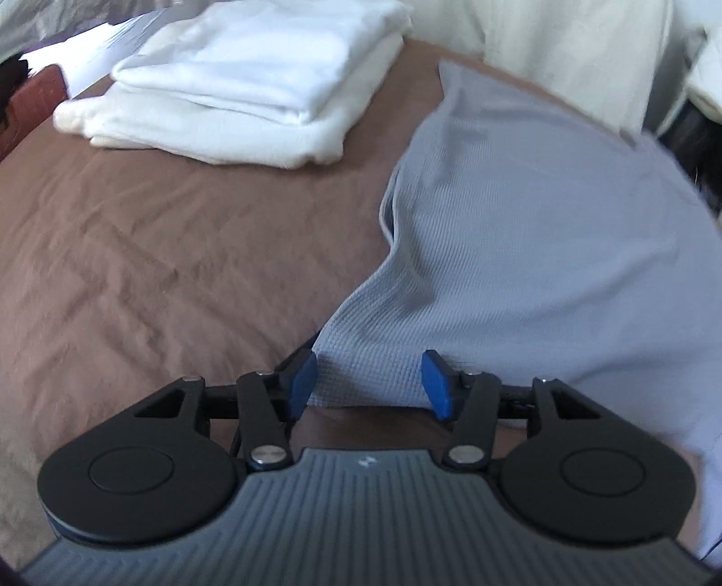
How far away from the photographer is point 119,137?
0.709ft

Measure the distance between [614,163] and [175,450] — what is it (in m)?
0.531

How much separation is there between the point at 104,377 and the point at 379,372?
0.486ft

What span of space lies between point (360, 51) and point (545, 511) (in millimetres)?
346

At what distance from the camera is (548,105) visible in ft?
1.277

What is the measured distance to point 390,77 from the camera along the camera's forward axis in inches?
13.08

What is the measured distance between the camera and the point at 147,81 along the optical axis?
0.221m

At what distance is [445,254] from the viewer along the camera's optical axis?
215mm

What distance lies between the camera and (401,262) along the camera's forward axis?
7.54 inches

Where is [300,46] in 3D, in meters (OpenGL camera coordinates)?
(-0.053, 0.206, -0.232)

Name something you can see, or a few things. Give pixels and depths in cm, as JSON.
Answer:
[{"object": "brown bed sheet", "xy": [171, 270], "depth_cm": 17.6}]

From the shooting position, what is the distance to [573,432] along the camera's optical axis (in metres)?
0.062

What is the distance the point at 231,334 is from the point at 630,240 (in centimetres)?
37.3

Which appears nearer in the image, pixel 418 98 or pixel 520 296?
pixel 520 296

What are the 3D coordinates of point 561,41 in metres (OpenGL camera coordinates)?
(0.440, 0.546, -0.498)

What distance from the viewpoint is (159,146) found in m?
0.222

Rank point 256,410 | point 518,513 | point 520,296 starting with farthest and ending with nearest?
point 520,296 > point 256,410 > point 518,513

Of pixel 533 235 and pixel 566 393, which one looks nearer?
pixel 566 393
